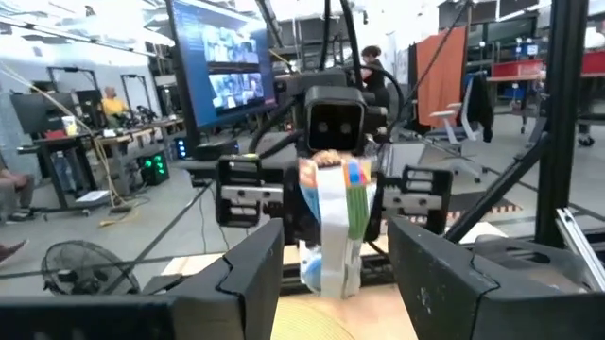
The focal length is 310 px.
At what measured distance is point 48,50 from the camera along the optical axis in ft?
14.087

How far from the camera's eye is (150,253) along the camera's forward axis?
2.574 m

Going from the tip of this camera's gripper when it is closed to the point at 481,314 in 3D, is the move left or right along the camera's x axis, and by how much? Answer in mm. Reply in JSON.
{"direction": "right", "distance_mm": 23}

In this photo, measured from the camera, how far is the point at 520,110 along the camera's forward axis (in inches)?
191.93

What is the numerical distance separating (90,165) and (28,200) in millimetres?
761

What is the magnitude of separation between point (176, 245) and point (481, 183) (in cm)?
304.5

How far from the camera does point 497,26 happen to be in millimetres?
5048

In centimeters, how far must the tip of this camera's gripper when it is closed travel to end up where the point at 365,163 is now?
4.3

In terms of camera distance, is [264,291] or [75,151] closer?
[264,291]

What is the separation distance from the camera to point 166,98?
5.451 m

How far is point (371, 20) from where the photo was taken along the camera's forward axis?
5.071 metres

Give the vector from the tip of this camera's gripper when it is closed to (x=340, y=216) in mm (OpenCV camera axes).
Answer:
(7, 1, 33)

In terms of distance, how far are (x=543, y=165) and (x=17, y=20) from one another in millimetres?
6023

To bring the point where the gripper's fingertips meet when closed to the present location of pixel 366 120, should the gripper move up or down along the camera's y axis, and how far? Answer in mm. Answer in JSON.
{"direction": "up", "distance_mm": 62}

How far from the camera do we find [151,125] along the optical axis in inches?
193.83

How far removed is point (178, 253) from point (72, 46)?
13.270 feet

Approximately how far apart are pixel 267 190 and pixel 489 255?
418 mm

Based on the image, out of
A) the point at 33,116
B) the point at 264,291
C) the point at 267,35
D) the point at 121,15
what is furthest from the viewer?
the point at 121,15

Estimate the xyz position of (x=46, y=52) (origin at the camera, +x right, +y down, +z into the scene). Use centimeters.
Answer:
(-364.2, -170.4, 427.2)

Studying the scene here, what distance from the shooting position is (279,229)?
0.095 meters

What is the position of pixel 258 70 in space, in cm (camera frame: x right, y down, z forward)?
(-21.0, -46.5, 138.3)

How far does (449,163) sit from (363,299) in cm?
354.9

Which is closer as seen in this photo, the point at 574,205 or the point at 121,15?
the point at 574,205

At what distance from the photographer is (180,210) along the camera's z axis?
11.435 feet

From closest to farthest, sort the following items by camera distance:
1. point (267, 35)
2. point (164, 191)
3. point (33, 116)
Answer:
point (267, 35), point (33, 116), point (164, 191)

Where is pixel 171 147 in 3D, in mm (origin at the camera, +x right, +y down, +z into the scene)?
(-2430, -461, 5558)

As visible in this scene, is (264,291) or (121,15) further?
(121,15)
